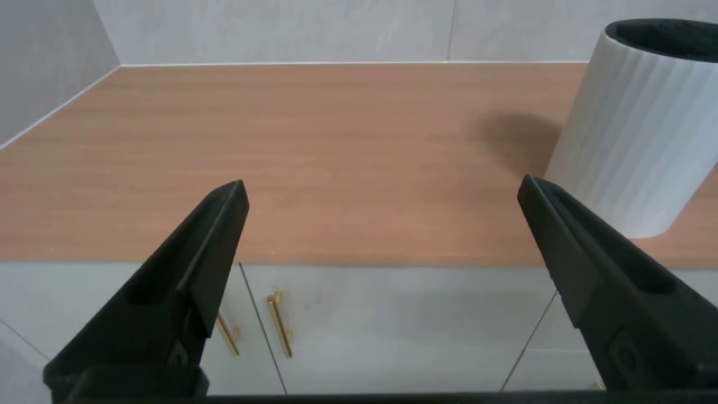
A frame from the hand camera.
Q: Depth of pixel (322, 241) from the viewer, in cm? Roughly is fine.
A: 42 cm from the camera.
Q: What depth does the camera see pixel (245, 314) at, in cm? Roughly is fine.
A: Around 50 cm.
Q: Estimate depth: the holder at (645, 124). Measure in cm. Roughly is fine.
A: That's 34 cm.
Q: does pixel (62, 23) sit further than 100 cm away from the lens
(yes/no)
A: no
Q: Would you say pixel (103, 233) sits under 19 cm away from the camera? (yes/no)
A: no
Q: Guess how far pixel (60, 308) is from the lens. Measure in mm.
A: Its depth is about 491 mm.
